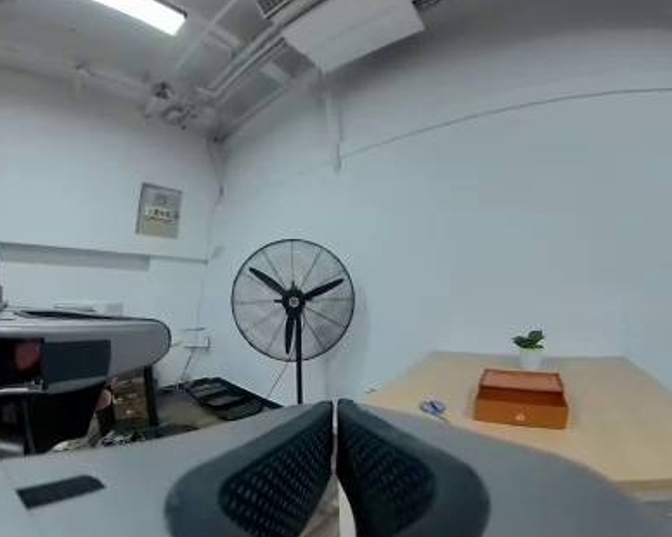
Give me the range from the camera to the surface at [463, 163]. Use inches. Close to 52.2 inches.
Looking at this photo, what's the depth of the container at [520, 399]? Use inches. It's roughly 21.2 inches from the lens.
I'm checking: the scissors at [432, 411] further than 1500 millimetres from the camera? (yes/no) No.
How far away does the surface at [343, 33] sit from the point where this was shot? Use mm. 1386 millimetres, roughly.
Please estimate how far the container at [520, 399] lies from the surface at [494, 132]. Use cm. It's about 135.6 centimetres.
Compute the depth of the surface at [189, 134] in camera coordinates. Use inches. The surface at [189, 134] sits about 98.2 inches away.
